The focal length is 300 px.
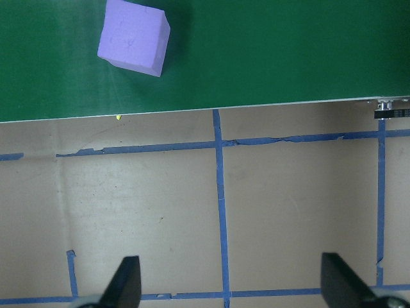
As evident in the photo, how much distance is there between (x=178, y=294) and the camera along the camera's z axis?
480 mm

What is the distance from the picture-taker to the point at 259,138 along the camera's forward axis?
0.44m

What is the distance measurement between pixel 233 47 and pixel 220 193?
0.21 m

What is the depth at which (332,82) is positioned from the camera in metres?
0.36

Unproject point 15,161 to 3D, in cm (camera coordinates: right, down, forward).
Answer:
(-30.1, 1.2, 46.4)

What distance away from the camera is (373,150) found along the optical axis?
440mm

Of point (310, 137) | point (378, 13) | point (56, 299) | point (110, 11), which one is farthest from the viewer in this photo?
point (56, 299)

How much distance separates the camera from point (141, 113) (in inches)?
14.56

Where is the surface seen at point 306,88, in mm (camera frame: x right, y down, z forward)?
(119, -79, 359)

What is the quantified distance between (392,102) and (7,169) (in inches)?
22.56

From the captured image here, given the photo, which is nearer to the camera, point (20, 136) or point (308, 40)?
point (308, 40)

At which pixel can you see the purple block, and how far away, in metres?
(134, 37), 0.320 metres

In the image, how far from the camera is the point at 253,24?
0.35 meters

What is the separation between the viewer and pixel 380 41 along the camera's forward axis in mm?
353

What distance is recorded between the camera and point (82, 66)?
1.205 feet

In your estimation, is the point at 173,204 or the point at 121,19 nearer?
the point at 121,19

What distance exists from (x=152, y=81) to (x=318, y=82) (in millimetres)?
202

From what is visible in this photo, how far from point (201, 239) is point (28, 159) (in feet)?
0.98
